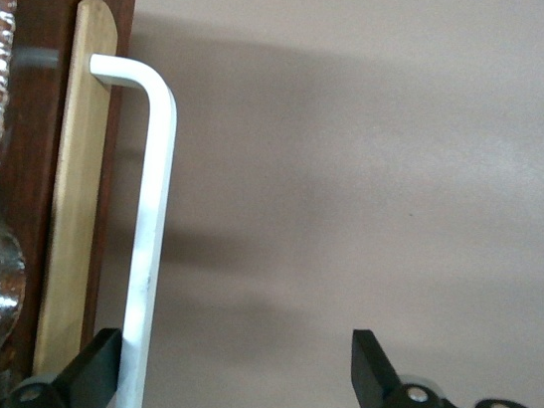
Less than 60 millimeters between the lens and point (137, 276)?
no
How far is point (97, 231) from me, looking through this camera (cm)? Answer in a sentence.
Along the camera's viewing axis, point (97, 231) is 16.2 centimeters out.
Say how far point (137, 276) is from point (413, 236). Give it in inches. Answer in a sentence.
Point (137, 276) and point (413, 236) sit about 8.0 inches from each other.
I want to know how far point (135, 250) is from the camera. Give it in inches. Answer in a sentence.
Looking through the camera, point (135, 250) is about 5.5 inches away.
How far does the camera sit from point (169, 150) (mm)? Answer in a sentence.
The distance from the camera to point (169, 150) is 141 millimeters.
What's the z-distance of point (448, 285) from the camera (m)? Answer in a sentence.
Point (448, 285) is at a depth of 0.275 meters.
